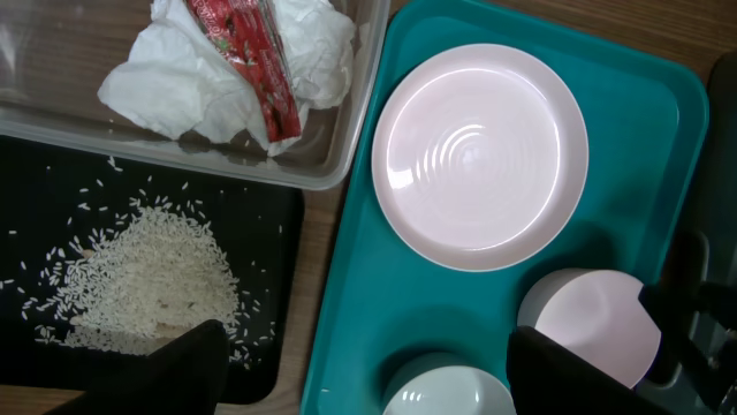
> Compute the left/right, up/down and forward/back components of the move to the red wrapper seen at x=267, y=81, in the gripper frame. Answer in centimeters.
left by 7.2 centimeters, up by 3.7 centimeters and forward by 20.5 centimeters
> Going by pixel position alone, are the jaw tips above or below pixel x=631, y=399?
above
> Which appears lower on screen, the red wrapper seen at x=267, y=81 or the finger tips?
the finger tips
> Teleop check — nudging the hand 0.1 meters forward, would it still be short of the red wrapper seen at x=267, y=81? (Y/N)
Y
